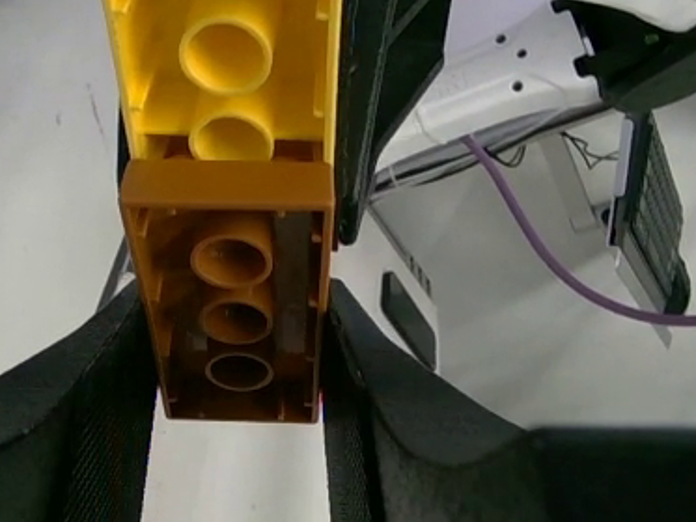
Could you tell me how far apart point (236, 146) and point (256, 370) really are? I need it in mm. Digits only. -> 47
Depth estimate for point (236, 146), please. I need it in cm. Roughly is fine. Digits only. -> 11
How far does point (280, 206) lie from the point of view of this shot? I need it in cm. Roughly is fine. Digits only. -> 11
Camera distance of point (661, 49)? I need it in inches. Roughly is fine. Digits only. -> 18
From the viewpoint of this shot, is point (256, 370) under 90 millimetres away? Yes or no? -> no
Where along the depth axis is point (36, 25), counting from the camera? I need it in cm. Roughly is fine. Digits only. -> 52
